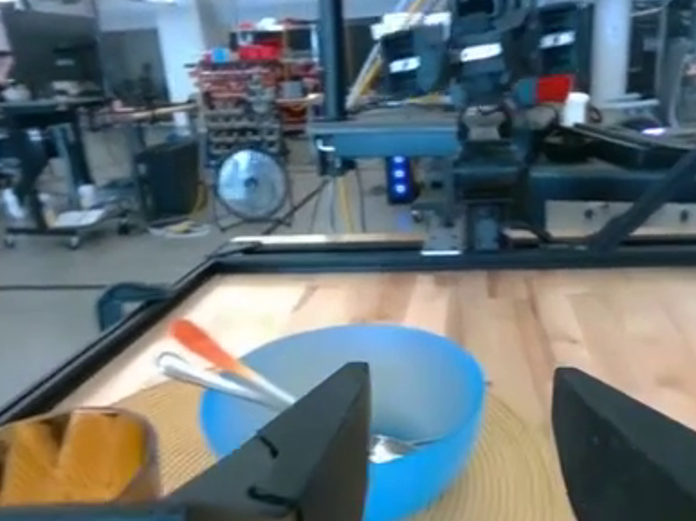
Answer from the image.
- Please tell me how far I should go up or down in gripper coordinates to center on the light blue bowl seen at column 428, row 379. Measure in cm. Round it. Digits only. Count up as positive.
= -11
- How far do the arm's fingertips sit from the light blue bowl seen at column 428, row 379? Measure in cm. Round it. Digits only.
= 22
